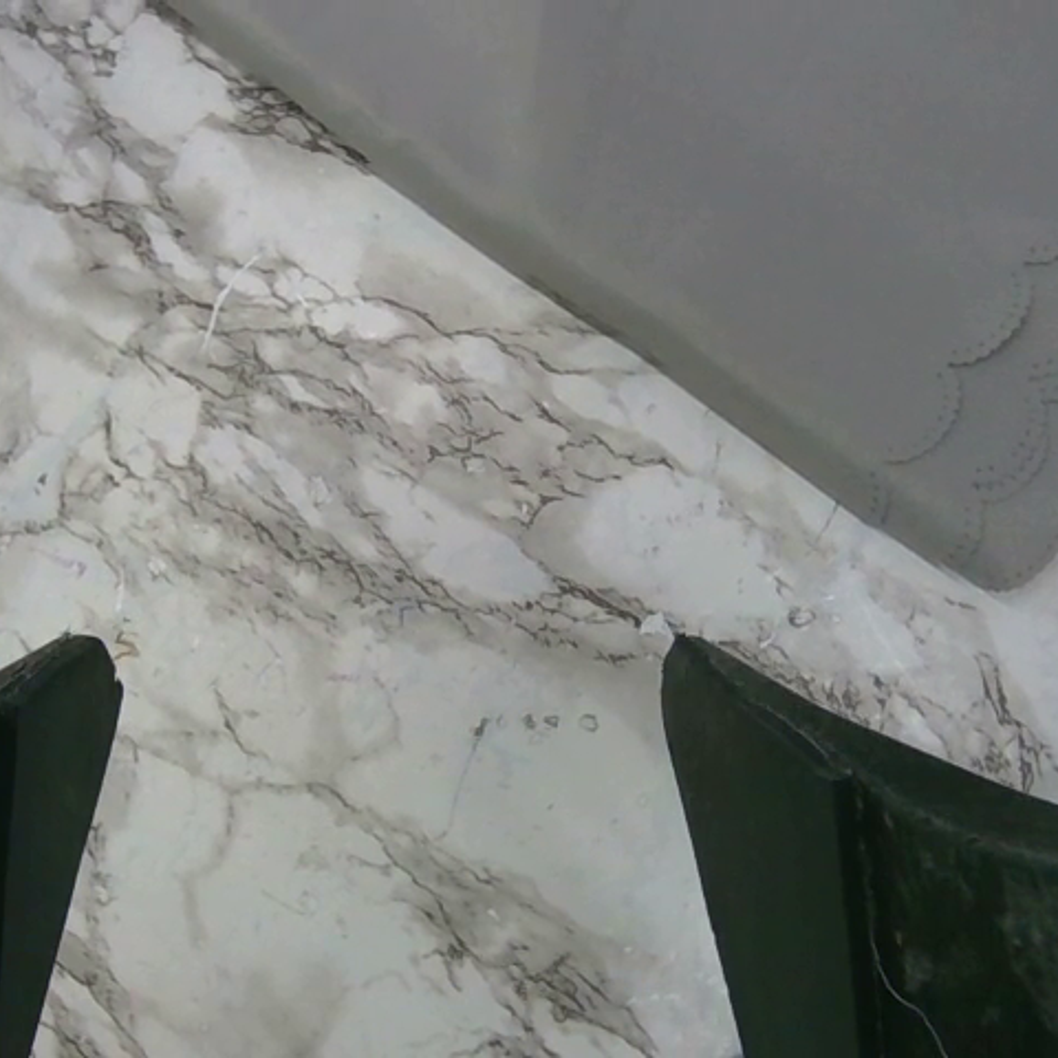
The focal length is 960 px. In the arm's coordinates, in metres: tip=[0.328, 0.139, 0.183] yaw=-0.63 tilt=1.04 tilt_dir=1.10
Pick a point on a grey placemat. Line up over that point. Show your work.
Grey placemat: pixel (909, 210)
Where the gripper would land: (536, 665)
Gap right in the picture ≈ 0.117 m
Gap up in the picture ≈ 0.133 m
Picture right, in the arm's axes = (cos(yaw), sin(yaw)) = (cos(-0.63), sin(-0.63)) = (0.808, -0.589)
Picture up, in the arm's axes = (-sin(yaw), cos(yaw)) = (0.589, 0.808)
Move = gap right × picture right + gap up × picture up = 0.117 × (0.808, -0.589) + 0.133 × (0.589, 0.808) = (0.173, 0.039) m
Goal = tip + move = (0.328, 0.139) + (0.173, 0.039) = (0.501, 0.178) m
Distance to move = √(0.173² + 0.039²) = 0.177 m
Lined up to begin with (within 0.02 m)? 0.177 ≥ 0.02, so no
